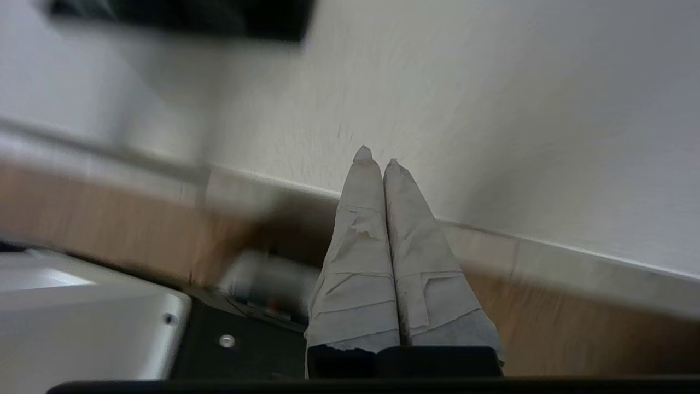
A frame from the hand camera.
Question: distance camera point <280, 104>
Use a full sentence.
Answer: Point <280, 104> sits 40.0 cm from the camera.

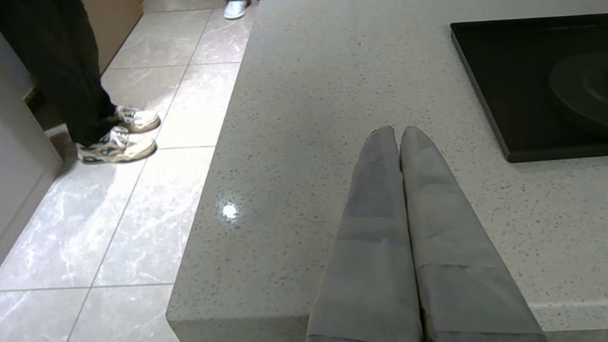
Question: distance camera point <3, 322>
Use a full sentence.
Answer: Point <3, 322> sits 142.4 cm from the camera.

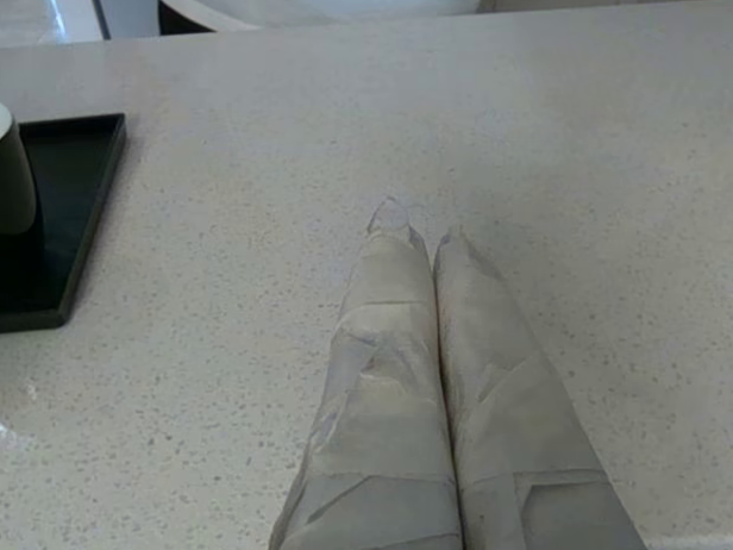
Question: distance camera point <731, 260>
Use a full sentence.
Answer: Point <731, 260> sits 46.6 cm from the camera.

